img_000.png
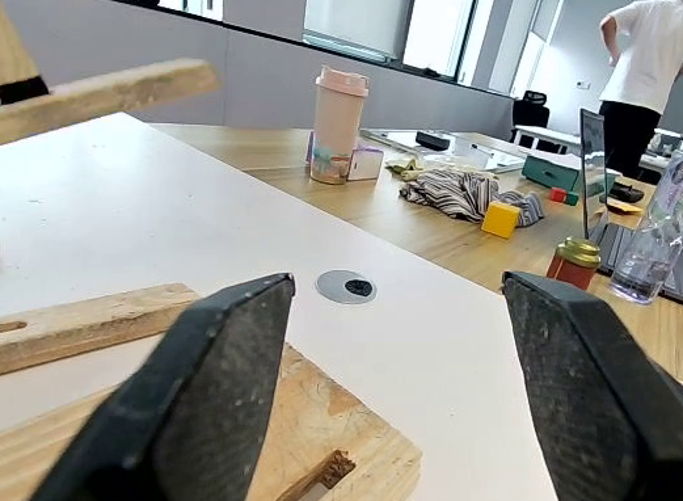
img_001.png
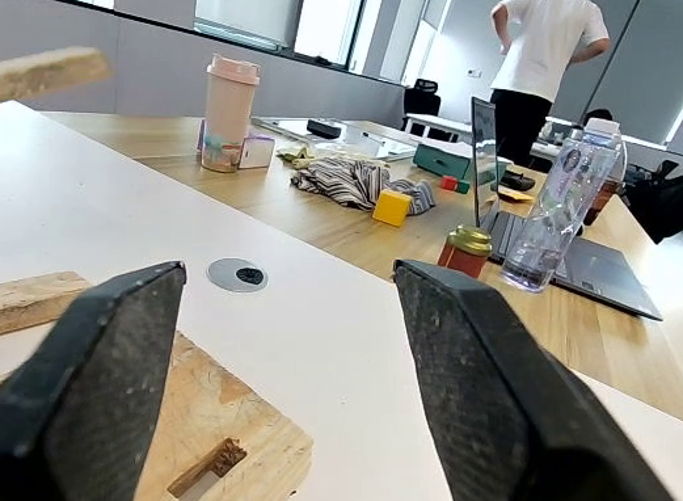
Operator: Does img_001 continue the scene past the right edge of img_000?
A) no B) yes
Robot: B
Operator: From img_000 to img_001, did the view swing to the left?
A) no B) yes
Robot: A
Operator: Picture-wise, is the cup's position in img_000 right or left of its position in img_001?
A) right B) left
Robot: A
